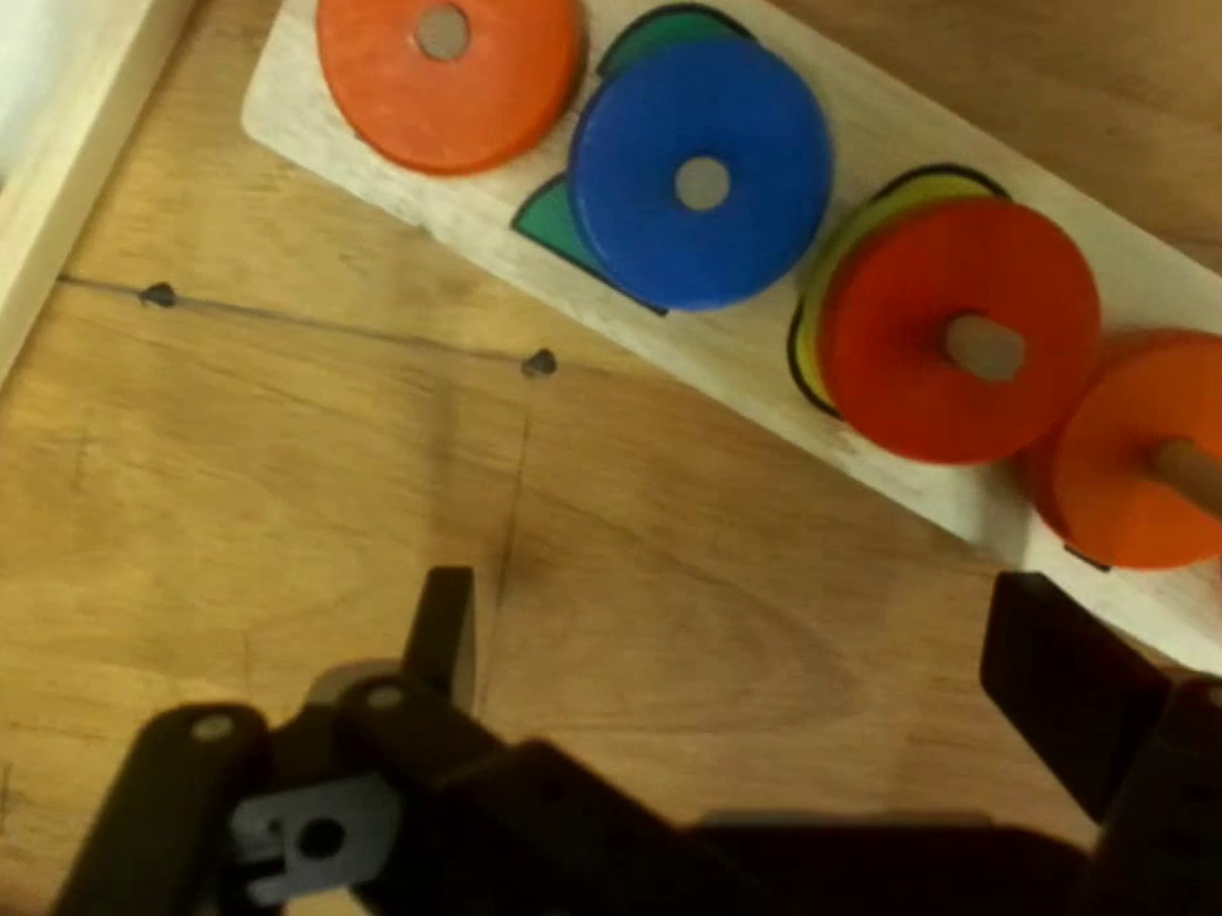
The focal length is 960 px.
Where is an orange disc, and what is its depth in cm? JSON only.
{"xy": [449, 110], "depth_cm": 14.1}
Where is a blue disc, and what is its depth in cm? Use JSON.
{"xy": [688, 249], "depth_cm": 14.1}
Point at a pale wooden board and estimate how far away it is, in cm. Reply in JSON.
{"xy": [734, 360], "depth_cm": 16.0}
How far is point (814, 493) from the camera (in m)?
0.172
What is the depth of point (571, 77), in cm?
14.4
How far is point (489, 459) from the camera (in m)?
0.175
